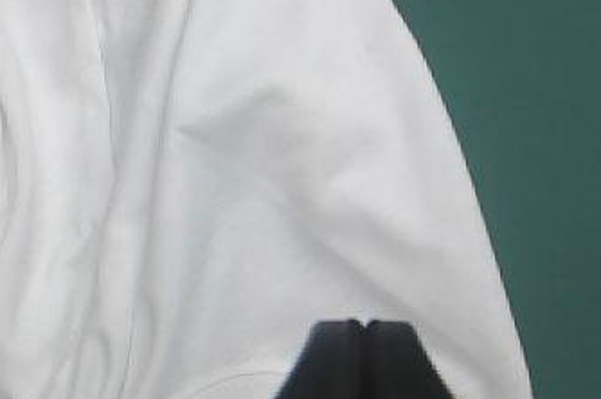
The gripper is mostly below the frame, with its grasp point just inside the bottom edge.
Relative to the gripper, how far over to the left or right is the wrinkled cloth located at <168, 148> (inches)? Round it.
Left: 3 inches

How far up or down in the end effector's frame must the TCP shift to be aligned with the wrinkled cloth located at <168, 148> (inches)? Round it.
Down: 2 inches

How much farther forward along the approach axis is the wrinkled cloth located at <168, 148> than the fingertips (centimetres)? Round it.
23 centimetres

